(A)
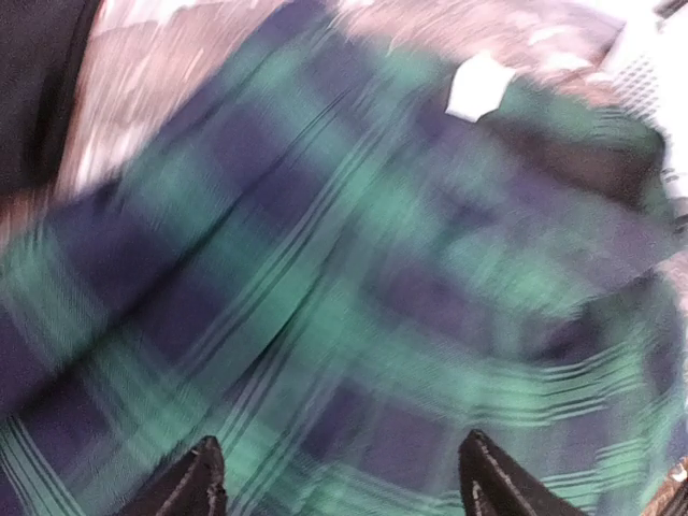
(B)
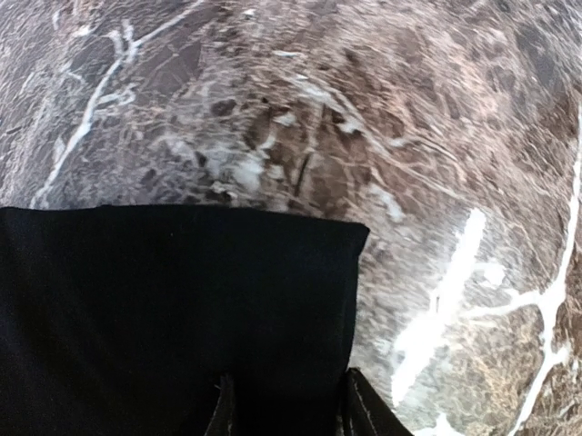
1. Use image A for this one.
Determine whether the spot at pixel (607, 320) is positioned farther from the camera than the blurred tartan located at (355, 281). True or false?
true
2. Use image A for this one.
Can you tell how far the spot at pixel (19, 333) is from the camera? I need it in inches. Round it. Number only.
5
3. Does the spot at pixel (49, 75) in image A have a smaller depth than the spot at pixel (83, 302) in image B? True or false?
false
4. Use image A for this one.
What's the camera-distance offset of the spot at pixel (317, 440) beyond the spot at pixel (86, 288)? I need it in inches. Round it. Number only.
1
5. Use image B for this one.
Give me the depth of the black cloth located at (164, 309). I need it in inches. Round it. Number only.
4
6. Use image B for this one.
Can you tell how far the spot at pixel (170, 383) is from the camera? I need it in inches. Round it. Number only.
4
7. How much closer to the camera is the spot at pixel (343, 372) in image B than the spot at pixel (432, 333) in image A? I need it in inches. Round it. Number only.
4
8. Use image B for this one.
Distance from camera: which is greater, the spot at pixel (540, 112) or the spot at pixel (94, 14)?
spot at pixel (94, 14)
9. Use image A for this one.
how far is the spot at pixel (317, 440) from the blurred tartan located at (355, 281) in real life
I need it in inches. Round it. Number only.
3
